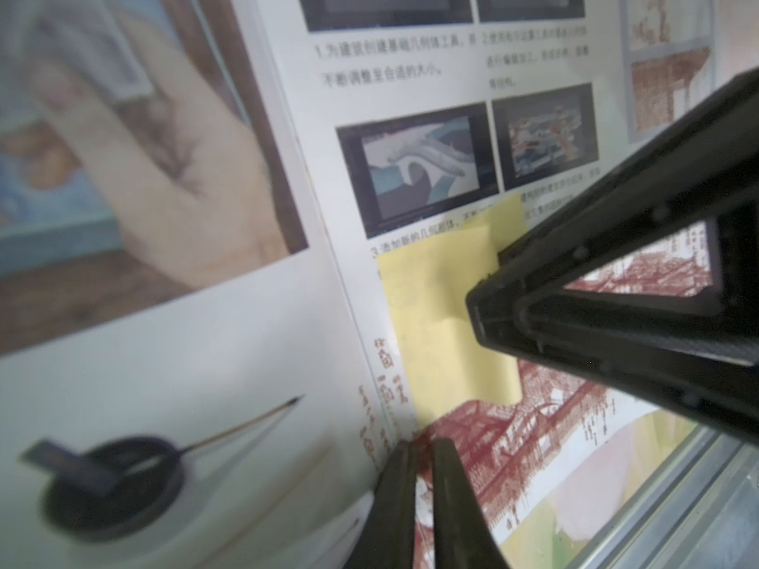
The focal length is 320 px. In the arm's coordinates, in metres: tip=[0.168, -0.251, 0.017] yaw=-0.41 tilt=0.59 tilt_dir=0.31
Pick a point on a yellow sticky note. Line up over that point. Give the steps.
Yellow sticky note: pixel (432, 305)
Where the gripper would land: (426, 458)
Gap right in the picture ≈ 0.002 m
Gap up in the picture ≈ 0.043 m
Picture right, in the arm's axes = (cos(yaw), sin(yaw)) = (cos(-0.41), sin(-0.41)) = (0.917, -0.399)
Picture up, in the arm's axes = (-sin(yaw), cos(yaw)) = (0.399, 0.917)
Move = gap right × picture right + gap up × picture up = 0.002 × (0.917, -0.399) + 0.043 × (0.399, 0.917) = (0.019, 0.039) m
Goal = tip + move = (0.168, -0.251) + (0.019, 0.039) = (0.187, -0.212) m
Length of the move = √(0.019² + 0.039²) = 0.043 m
Lined up before moving (within 0.02 m)? 0.043 ≥ 0.02, so no
